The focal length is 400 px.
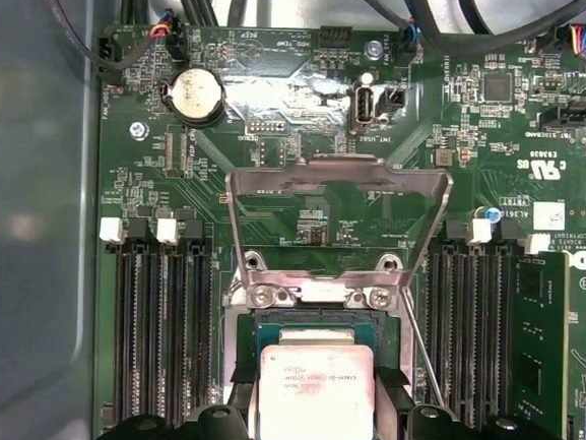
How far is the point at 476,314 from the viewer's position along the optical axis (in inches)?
6.38

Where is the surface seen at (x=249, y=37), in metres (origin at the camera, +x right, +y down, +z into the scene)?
(-0.018, -0.076, 0.168)

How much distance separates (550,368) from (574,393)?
0.150 ft

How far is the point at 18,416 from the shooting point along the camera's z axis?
0.121 metres

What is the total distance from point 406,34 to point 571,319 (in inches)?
5.30

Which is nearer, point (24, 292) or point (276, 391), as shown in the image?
point (24, 292)

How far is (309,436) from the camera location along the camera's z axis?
14.5 centimetres

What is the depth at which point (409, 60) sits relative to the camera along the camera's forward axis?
0.162 meters

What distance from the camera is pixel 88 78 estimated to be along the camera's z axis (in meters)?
0.160

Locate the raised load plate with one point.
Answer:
(337,171)

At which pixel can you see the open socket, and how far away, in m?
(297, 317), 0.157 m

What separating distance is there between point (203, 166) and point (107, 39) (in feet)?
0.199

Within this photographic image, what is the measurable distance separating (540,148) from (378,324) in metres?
0.101

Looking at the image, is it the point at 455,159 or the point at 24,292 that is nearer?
the point at 24,292

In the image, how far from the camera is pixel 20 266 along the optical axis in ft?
0.401

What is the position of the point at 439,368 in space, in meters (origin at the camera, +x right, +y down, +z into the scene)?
(0.060, 0.061, 0.163)

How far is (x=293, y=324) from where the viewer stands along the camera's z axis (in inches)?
6.14

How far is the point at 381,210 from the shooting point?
166mm

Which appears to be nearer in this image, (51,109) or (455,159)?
(51,109)
